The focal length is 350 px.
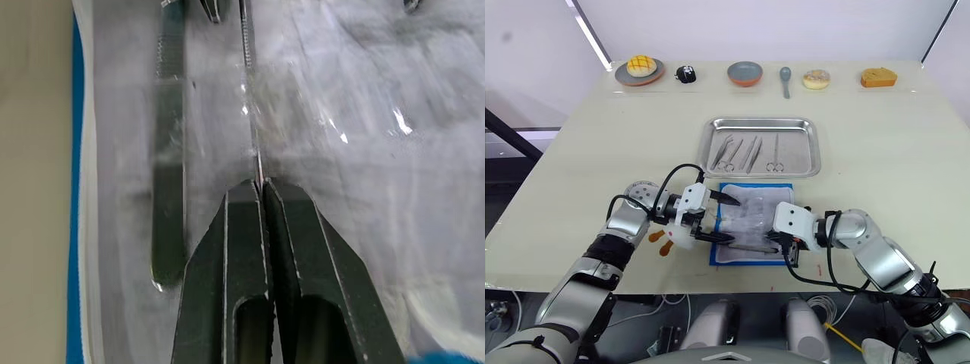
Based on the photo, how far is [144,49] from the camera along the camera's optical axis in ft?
0.373

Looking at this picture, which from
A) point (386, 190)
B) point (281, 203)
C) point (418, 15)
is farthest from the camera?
point (418, 15)

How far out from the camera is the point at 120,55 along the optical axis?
0.113 meters

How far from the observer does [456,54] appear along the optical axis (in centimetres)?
12.7

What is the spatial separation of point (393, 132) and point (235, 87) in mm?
53

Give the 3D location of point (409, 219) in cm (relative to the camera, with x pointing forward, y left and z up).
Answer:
(10.4, -4.9, -1.1)

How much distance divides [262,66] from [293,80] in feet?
0.038

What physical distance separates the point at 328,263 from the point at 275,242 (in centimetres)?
1.7

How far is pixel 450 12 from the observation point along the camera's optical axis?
0.134 metres

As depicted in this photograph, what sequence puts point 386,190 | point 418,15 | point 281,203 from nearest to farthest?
point 281,203
point 386,190
point 418,15

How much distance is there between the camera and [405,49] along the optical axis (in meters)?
0.125

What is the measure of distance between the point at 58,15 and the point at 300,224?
11.7 cm

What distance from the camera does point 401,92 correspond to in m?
0.118

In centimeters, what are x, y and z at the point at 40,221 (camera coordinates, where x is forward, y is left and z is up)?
(9.7, 5.8, -1.2)

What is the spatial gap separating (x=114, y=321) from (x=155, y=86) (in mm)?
71

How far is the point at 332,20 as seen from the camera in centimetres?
12.6

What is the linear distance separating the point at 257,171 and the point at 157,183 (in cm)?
3.0

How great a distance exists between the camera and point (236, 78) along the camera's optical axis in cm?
11.4

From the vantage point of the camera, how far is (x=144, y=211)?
9.8 centimetres

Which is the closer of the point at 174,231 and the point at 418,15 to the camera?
the point at 174,231

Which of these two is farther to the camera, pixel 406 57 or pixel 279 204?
pixel 406 57

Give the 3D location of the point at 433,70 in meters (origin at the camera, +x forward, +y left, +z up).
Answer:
(0.123, -0.068, 0.039)

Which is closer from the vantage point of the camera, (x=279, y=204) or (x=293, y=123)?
(x=279, y=204)
